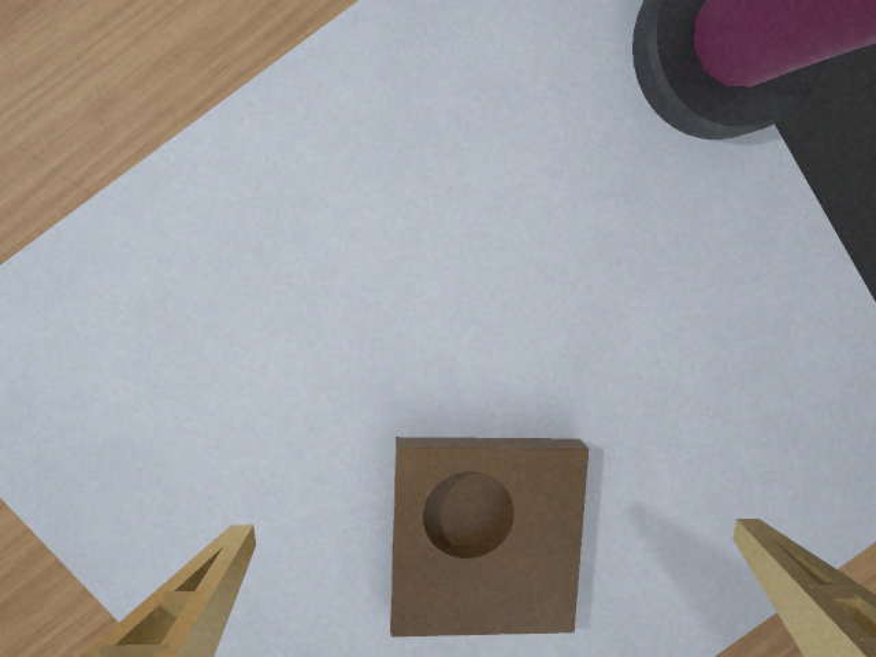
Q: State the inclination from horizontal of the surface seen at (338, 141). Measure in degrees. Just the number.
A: 0
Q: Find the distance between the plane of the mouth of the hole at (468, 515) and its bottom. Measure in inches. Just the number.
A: 0.5
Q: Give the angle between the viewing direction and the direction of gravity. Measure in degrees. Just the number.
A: 10
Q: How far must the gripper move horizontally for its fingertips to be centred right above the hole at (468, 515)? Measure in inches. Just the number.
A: 3.1
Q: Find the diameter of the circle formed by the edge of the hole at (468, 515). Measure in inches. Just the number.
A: 1.8
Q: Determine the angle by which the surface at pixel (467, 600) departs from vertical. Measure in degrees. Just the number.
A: 90
